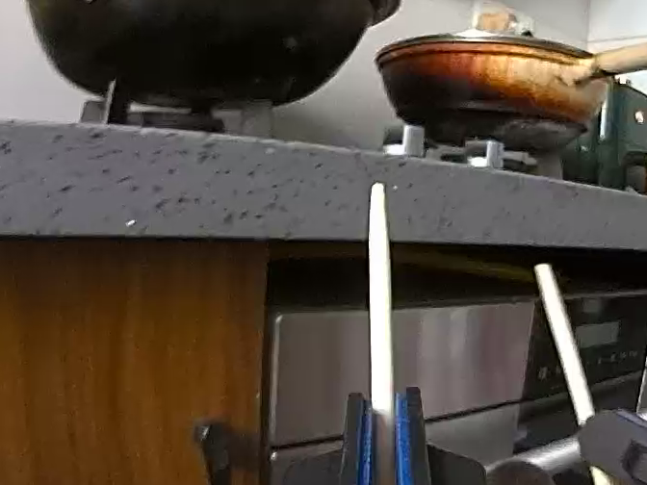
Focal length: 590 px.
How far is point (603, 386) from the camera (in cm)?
49.9
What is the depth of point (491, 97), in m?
0.661
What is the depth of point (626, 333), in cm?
51.0
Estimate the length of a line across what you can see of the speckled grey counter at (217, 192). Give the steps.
Physical size ≈ 4.4 cm
Endpoints: (216, 240), (219, 135)
Size in pixels = √((219 - 216)² + (240 - 135)²) = 105 px
